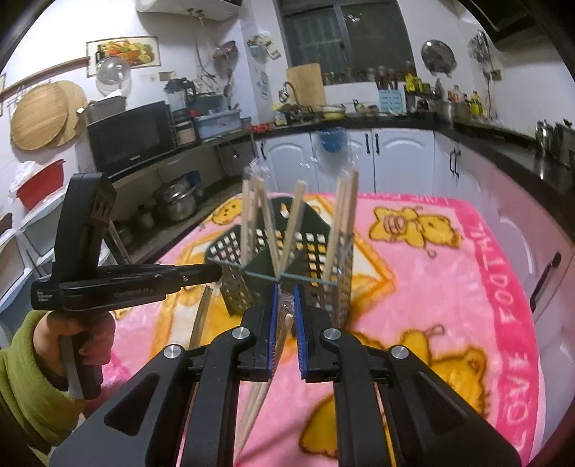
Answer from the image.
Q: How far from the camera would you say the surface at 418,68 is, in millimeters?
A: 1133
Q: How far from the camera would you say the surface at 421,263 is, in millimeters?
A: 329
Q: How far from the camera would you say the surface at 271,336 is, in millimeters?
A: 79
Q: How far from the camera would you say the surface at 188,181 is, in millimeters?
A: 1090
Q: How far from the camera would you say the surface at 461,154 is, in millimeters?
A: 636
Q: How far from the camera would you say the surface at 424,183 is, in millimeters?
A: 1186
